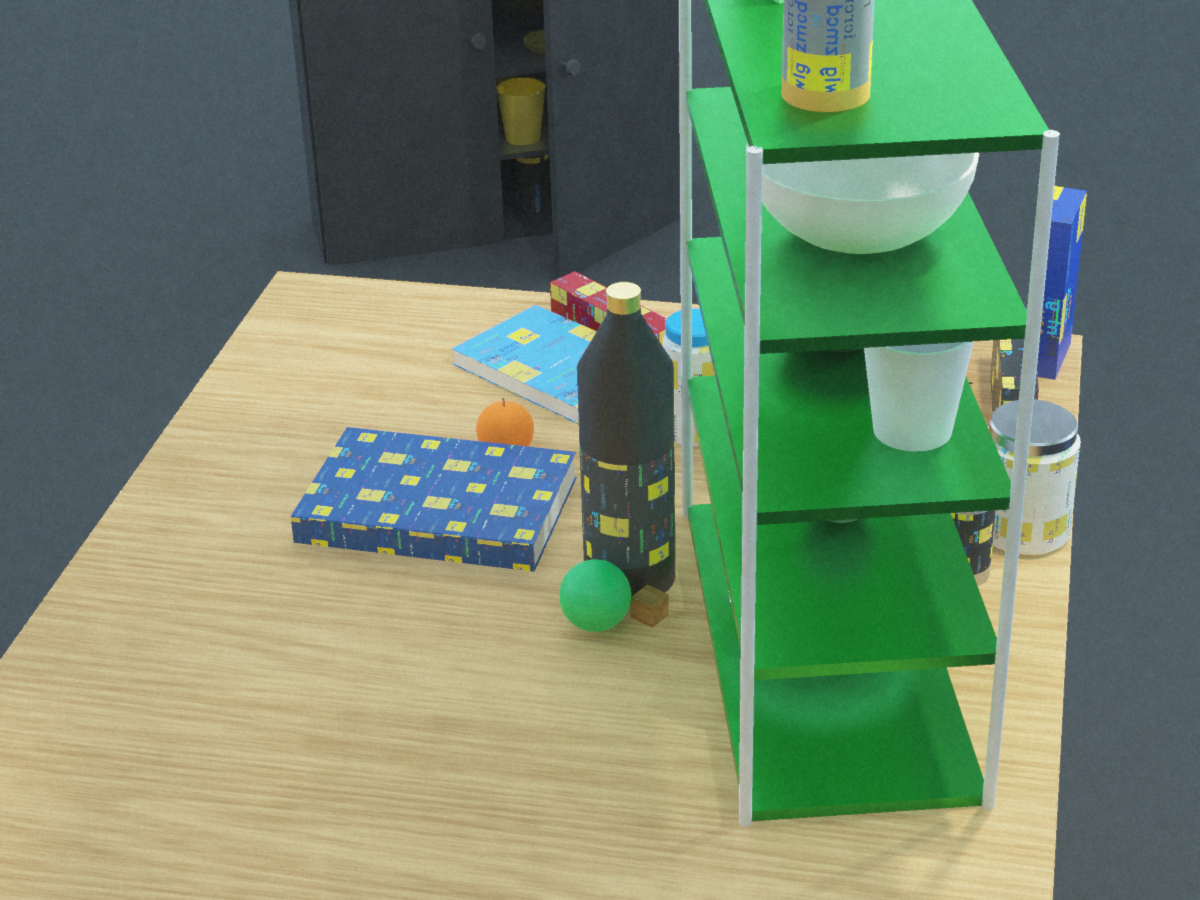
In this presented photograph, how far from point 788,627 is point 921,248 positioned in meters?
0.324

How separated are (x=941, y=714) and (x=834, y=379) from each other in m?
0.320

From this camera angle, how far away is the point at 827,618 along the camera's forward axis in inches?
69.12

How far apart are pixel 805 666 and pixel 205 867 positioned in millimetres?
513

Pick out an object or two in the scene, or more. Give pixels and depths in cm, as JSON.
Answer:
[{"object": "jar", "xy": [1042, 475], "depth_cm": 203.8}, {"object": "cup", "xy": [916, 392], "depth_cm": 165.1}]

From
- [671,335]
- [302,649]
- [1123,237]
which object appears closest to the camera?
[302,649]

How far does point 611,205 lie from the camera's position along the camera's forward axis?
12.956ft

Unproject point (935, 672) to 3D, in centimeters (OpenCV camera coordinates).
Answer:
(29.9, 19.8, 193.0)

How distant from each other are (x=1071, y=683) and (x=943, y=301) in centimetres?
145.2

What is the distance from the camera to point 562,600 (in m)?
1.988

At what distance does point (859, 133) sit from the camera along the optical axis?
1481 mm

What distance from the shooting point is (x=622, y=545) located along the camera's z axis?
79.20 inches

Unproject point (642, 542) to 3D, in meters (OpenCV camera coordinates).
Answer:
(0.039, 0.086, 2.011)

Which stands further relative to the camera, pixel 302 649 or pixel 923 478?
pixel 302 649

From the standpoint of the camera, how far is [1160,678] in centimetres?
292.4

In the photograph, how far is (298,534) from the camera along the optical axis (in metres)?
2.138

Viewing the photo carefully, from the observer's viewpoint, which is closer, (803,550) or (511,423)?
(803,550)

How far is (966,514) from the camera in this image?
2.007m
